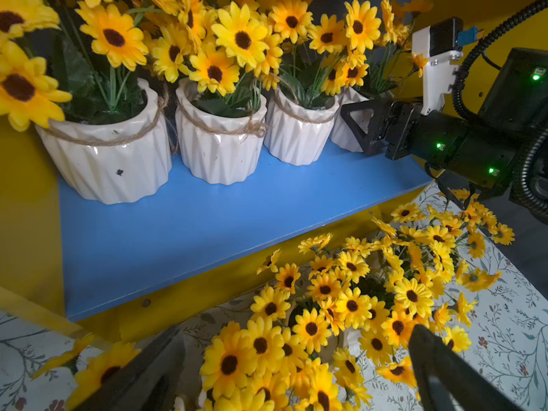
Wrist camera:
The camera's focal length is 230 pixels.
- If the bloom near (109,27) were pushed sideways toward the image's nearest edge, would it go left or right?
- Left
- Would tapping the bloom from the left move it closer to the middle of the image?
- Yes
